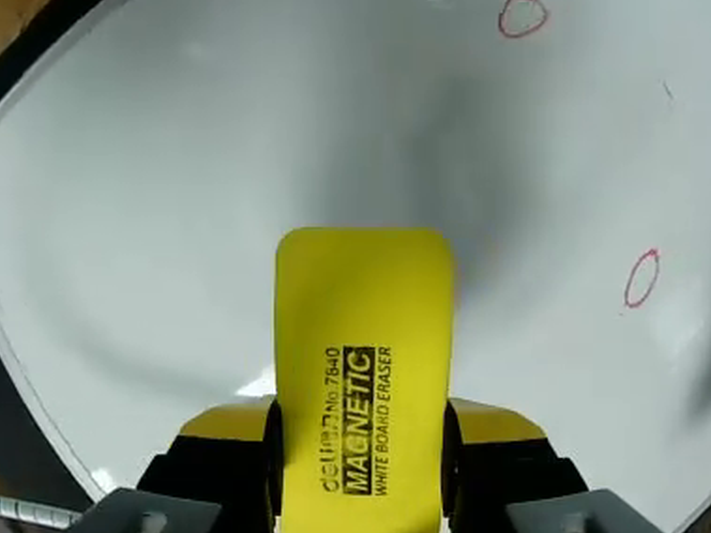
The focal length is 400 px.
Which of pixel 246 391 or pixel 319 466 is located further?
pixel 246 391

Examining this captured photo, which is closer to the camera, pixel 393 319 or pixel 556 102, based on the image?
pixel 393 319

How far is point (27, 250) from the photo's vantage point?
0.176 metres

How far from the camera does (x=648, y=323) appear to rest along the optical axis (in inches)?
7.23

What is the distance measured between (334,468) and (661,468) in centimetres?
26.4

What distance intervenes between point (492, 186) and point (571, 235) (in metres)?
0.050

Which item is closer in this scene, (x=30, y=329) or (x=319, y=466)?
(x=319, y=466)

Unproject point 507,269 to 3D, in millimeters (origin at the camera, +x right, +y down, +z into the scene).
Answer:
(72, 2, 180)

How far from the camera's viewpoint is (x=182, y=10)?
167 mm

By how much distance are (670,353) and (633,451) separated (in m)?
0.068

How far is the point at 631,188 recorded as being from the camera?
0.583ft

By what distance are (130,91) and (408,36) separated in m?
0.148

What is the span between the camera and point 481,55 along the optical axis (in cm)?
17.1

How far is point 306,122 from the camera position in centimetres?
17.3

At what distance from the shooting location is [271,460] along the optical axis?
0.082 metres

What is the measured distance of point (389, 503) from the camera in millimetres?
91

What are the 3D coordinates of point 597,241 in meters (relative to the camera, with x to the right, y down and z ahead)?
(0.126, -0.011, 0.179)

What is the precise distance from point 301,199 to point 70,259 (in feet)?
0.443

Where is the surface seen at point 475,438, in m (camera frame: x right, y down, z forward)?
(0.027, 0.039, 0.081)

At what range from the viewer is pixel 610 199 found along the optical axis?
17.8 cm

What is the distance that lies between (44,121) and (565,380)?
33.2 centimetres
